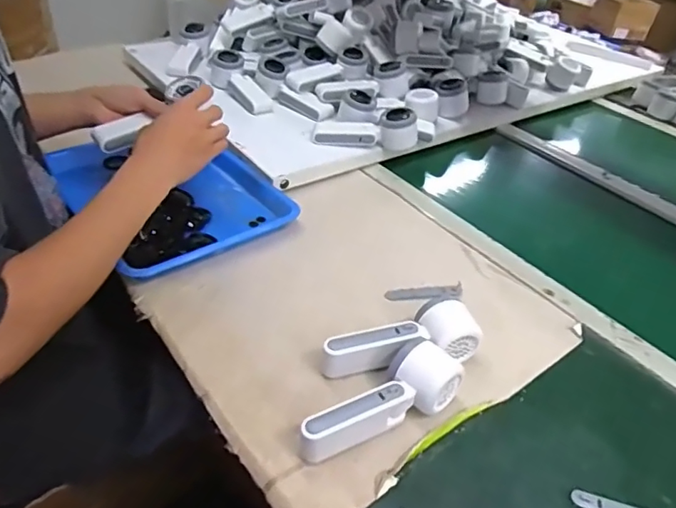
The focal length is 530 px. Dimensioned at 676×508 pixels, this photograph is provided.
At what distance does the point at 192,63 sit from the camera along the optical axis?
1.032 metres

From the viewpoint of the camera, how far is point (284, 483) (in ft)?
1.455

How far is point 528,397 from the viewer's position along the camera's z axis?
0.539m

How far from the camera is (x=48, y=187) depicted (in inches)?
25.40

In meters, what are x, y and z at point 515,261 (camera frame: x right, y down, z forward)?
(0.237, 0.010, 0.705)

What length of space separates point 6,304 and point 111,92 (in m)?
0.417

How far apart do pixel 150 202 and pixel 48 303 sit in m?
0.149

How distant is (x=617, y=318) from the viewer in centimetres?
64.0

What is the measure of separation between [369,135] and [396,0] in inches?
17.50

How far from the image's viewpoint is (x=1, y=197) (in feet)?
1.565

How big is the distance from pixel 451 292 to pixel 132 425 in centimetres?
46.2

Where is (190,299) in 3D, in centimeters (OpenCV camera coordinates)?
(-16.7, 5.1, 59.9)

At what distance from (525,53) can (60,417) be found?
113.6 cm

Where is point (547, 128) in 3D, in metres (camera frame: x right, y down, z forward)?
(0.481, -0.289, 1.215)

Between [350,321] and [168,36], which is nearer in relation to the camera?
[350,321]

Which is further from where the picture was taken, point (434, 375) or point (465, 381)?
point (465, 381)

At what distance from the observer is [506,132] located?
104.7cm

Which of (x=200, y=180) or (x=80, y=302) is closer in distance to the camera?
(x=80, y=302)

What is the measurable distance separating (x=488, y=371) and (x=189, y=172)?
0.399m

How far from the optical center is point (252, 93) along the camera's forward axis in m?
0.948

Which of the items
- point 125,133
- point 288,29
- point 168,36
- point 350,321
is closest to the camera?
point 350,321

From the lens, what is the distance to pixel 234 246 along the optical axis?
673mm

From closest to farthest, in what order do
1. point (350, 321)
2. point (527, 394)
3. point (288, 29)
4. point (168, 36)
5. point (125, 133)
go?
point (527, 394) → point (350, 321) → point (125, 133) → point (288, 29) → point (168, 36)
